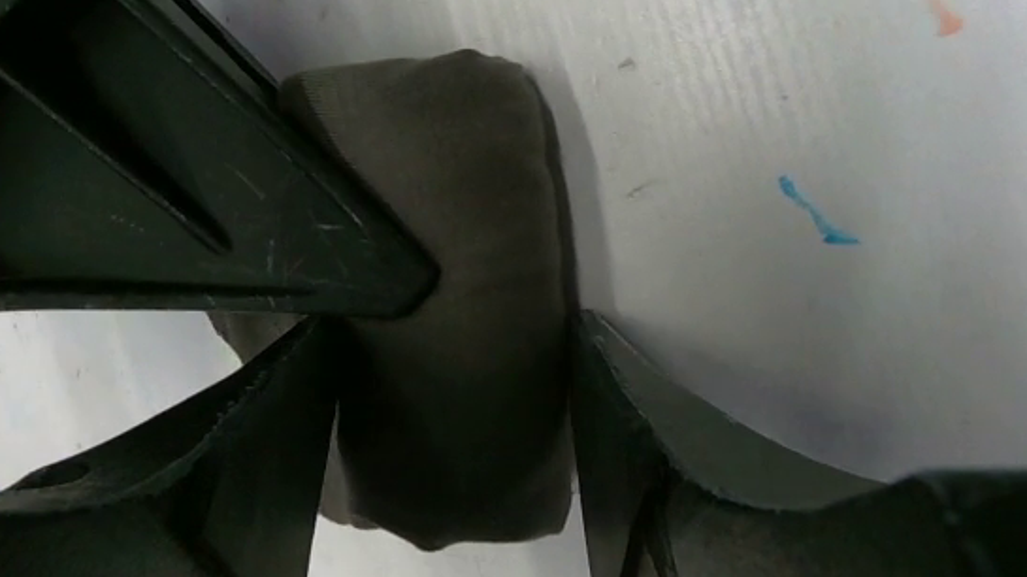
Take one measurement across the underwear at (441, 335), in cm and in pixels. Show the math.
Real size ≈ 9.2 cm
Edges: (415, 61), (462, 540)
Apparent size = √((462 - 415)² + (540 - 61)²) = 481 px
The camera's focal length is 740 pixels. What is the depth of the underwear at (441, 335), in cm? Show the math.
Distance = focal length · real size / apparent size = 740 · 9.2 / 481 = 14.2 cm
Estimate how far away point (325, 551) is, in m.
0.204
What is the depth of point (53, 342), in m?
0.260
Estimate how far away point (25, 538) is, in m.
0.045
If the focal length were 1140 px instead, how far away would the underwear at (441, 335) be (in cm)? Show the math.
Distance = focal length · real size / apparent size = 1140 · 9.2 / 481 = 21.8 cm
